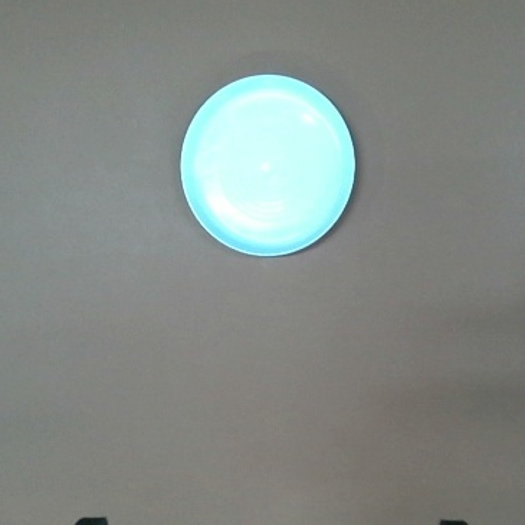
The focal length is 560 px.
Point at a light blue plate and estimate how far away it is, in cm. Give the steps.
Position in the image: (266, 148)
Edges: (268, 75), (268, 255)
Size in the image = 255 - 75 = 180 px
Physical size ≈ 18.5 cm
Depth = focal length * physical size / size in the image = 560 * 18.5 / 180 = 57.6 cm
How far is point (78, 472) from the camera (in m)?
0.677
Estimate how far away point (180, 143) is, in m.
0.606
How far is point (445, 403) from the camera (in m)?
0.630
